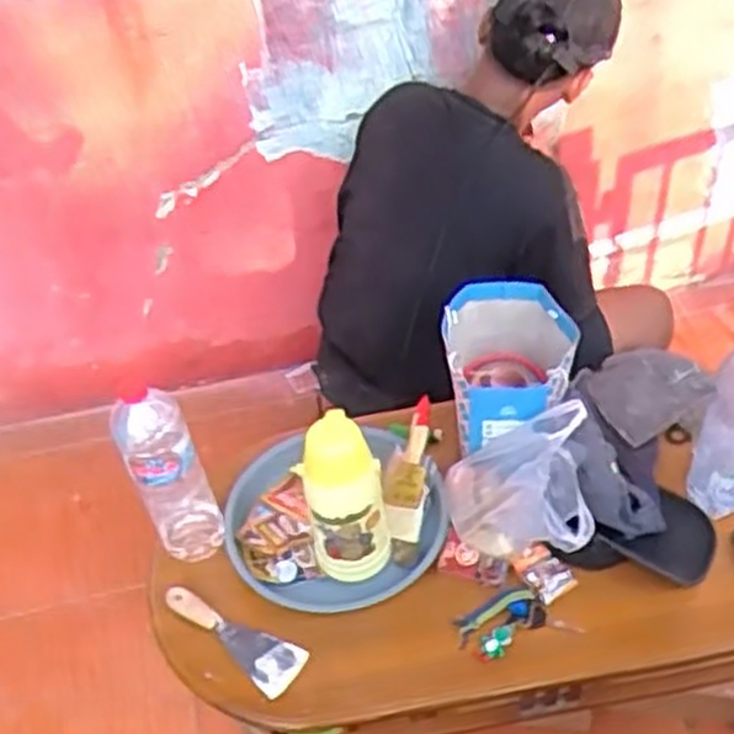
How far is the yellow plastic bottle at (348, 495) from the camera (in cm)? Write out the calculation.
Edge pixels: (326, 410), (368, 579)
Real span ≈ 20.9 cm
Apparent span = √((368 − 326)² + (579 − 410)²) = 174 px
Focal length ≈ 960 px
Depth = focal length × real span / apparent span = 960 × 20.9 / 174 = 115.3 cm
